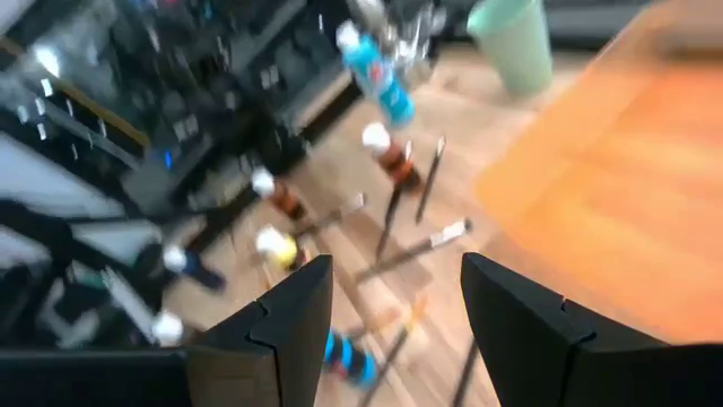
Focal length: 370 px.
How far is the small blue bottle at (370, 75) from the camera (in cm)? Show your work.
True size: about 5.3 cm
Edges: (359, 84), (389, 63)
Size in pixels = sqrt((389 - 359)^2 + (84 - 63)^2) = 37 px
Depth = focal length * true size / size in pixels = 370 * 5.3 / 37 = 53.0 cm
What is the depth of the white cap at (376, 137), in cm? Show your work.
True size: about 3.7 cm
Edges: (376, 122), (376, 154)
Size in pixels = 154 - 122 = 32 px
Depth = focal length * true size / size in pixels = 370 * 3.7 / 32 = 42.8 cm
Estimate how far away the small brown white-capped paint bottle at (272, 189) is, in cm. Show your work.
True size: about 10.4 cm
Edges: (252, 174), (304, 214)
Size in pixels = sqrt((304 - 252)^2 + (214 - 174)^2) = 66 px
Depth = focal length * true size / size in pixels = 370 * 10.4 / 66 = 58.3 cm
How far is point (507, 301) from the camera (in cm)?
7.8
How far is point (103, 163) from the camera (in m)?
3.050
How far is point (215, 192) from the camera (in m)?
0.916
